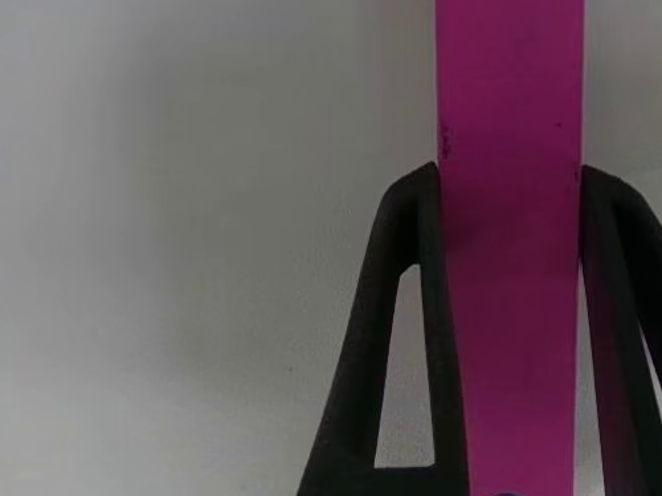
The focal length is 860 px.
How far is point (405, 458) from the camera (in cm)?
14.2
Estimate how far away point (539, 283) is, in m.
0.117
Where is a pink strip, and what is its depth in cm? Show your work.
Position in the image: (510, 27)
Endpoints: (438, 164), (581, 164)
Apparent span = 581 - 438 = 143 px
Physical span ≈ 1.9 cm
Depth = focal length * physical span / apparent span = 860 * 1.9 / 143 = 11.4 cm
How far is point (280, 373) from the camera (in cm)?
14.2
